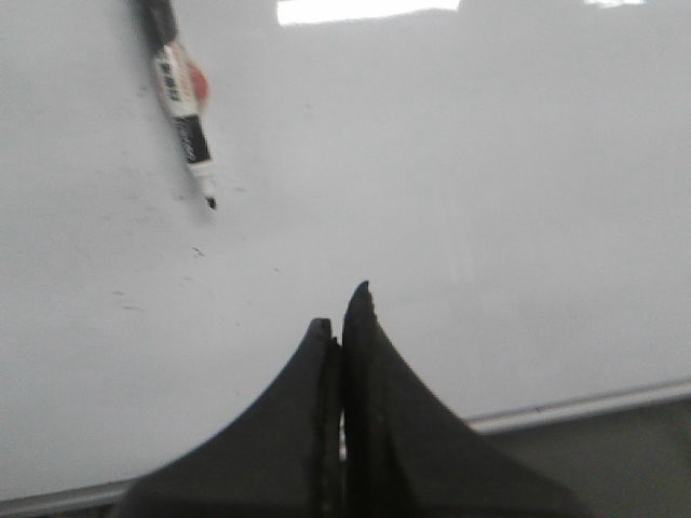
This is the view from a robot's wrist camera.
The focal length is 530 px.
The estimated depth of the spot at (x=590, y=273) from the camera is 16.5 in.
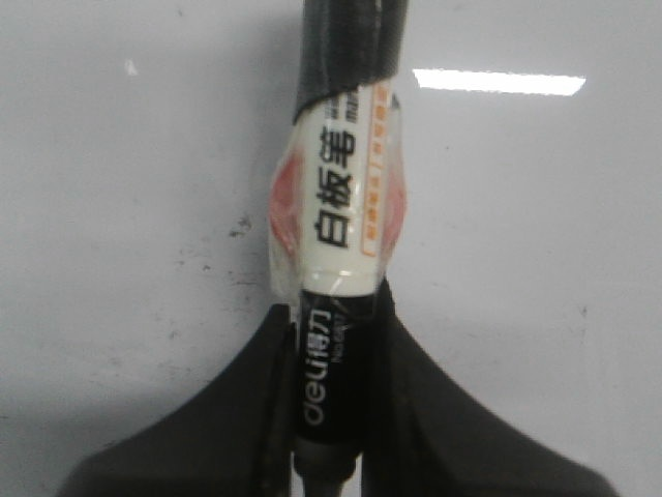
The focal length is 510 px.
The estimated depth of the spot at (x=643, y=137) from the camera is 5.4 in.
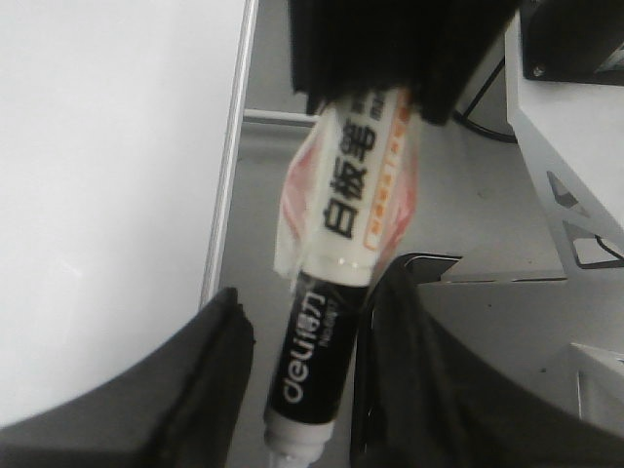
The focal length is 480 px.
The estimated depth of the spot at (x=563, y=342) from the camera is 21.2 in.
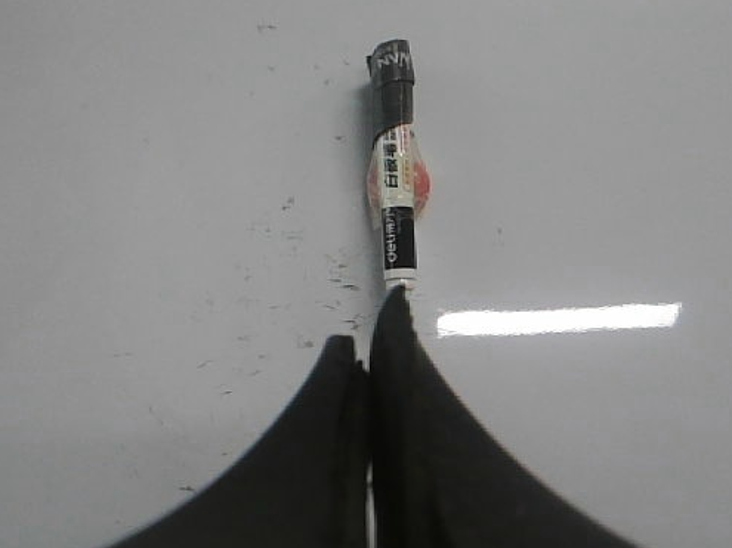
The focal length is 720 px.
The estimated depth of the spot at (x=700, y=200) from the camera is 13.4 in.
